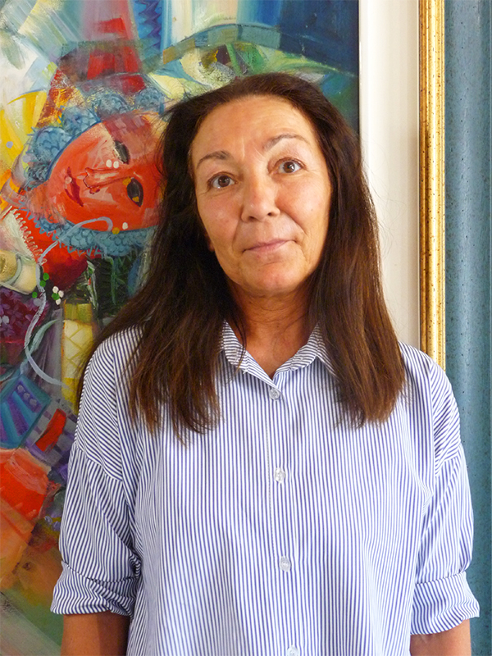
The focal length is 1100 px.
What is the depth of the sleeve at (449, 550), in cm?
114.0
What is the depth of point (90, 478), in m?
1.09
